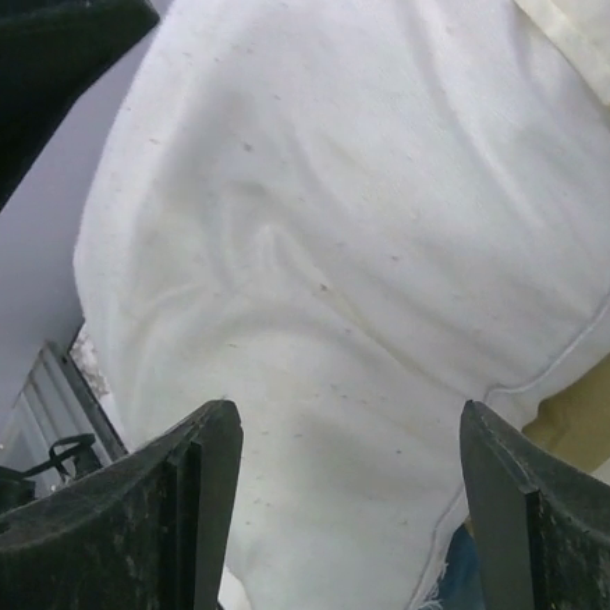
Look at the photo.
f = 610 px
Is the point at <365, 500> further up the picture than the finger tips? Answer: No.
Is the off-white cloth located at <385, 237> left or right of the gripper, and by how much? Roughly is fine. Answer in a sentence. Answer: Relative to the jaws, the side-to-side position of the off-white cloth located at <385, 237> is 1 cm right.
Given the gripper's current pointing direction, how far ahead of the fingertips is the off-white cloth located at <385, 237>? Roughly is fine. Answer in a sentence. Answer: Ignoring sideways offset, the off-white cloth located at <385, 237> is ahead of the fingertips along the gripper's pointing direction by 5 cm.
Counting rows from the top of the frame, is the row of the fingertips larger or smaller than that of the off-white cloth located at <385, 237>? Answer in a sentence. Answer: The row number is larger for the fingertips.
